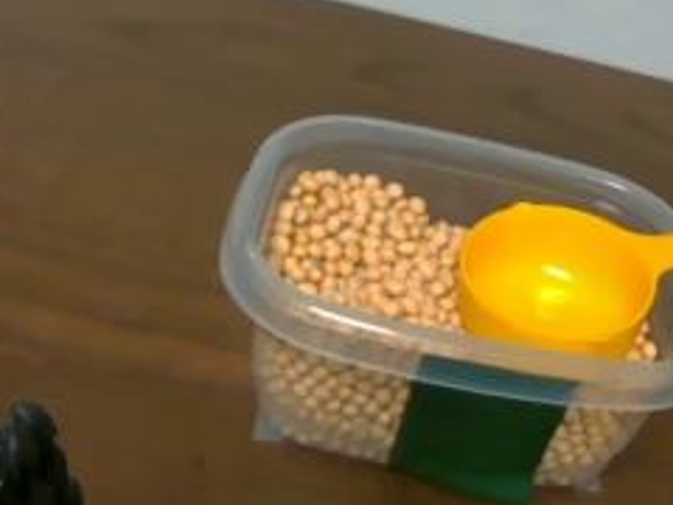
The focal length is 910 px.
The spot at pixel (x=478, y=32): more than 31 cm from the lens or not? True or false?
True
From this vantage point, how far off is the spot at pixel (x=276, y=287)?
25.8 cm
Does the spot at pixel (x=393, y=293) or the spot at pixel (x=576, y=9) sit farther from the camera?
The spot at pixel (x=576, y=9)
Distance of the spot at pixel (x=276, y=287) relative to the spot at pixel (x=164, y=310)?
10.6 cm
Let me know the depth of the spot at pixel (x=164, y=310).
35.3 cm
